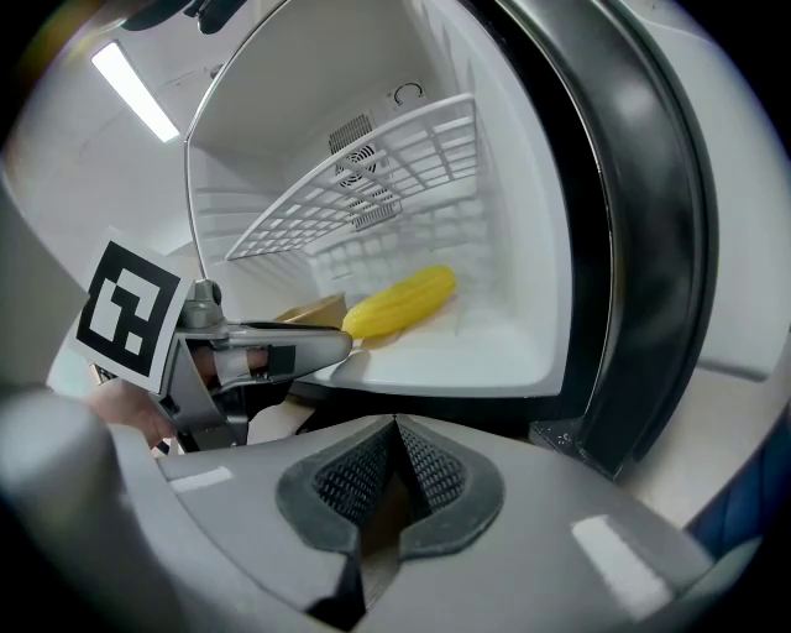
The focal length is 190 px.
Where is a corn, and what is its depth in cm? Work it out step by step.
Pixel: (408, 302)
Edge pixels: (391, 287), (410, 324)
Span in the image = √((410 - 391)² + (324 - 287)²) = 42 px
True span ≈ 4.4 cm
Distance = focal length · true span / span in the image = 190 · 4.4 / 42 = 19.9 cm
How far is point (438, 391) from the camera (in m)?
0.113
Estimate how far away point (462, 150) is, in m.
0.140
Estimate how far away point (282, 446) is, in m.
0.064
